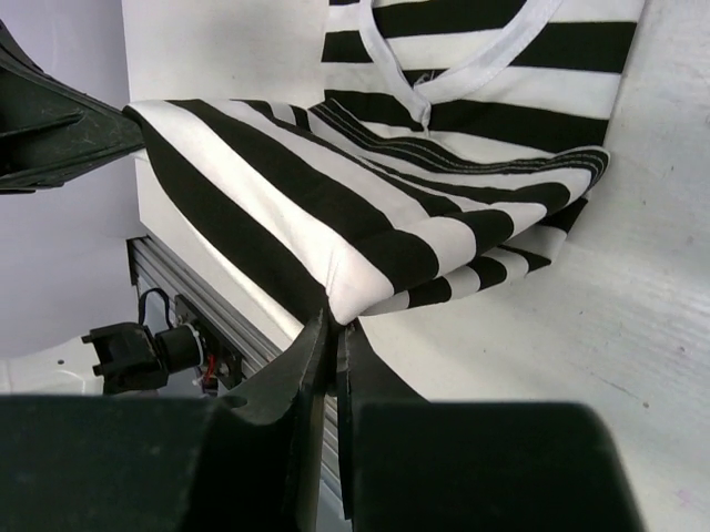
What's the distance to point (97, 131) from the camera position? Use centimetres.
Its depth is about 23.9 cm.
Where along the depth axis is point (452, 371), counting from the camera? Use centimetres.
Estimated at 30.0 cm.
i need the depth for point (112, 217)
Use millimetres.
789 mm or so.
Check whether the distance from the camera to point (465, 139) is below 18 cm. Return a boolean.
false
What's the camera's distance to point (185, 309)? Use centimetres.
Close to 65.8 cm.
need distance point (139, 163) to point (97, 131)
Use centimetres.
52.7 cm
